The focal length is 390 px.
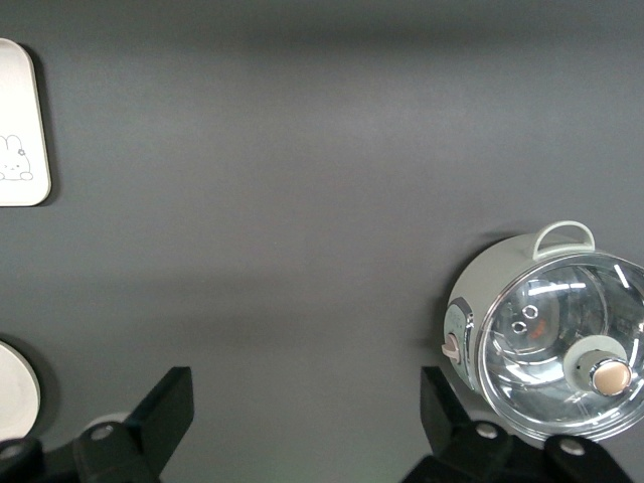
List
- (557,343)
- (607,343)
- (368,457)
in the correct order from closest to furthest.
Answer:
(607,343) → (557,343) → (368,457)

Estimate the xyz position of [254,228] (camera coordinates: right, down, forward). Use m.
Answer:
(-0.102, -0.020, 0.565)

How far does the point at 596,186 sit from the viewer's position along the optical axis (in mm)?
550

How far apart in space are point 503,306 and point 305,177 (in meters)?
0.309

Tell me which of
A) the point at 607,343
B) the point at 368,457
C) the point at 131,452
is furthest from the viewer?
the point at 368,457

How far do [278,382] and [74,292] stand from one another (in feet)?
1.114

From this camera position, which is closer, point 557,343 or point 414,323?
point 557,343

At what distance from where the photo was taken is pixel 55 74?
0.526 m

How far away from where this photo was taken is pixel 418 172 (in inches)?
21.58

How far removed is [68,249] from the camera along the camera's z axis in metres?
0.573

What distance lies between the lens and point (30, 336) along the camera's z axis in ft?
1.969

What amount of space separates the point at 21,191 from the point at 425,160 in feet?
1.890

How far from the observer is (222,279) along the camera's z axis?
0.580 m

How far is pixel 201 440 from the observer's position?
2.077 feet

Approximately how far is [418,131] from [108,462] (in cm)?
52.2

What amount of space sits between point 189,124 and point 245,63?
112 mm

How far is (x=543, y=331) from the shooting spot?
1.656 ft

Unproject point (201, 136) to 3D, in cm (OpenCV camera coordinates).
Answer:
(-17.1, -14.9, 54.1)

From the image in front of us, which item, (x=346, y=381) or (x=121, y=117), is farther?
(x=346, y=381)

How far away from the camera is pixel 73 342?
0.602m

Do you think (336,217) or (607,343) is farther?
(336,217)

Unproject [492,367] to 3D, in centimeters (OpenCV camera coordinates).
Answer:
(21.0, 15.6, 48.5)

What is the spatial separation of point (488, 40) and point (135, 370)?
27.82 inches
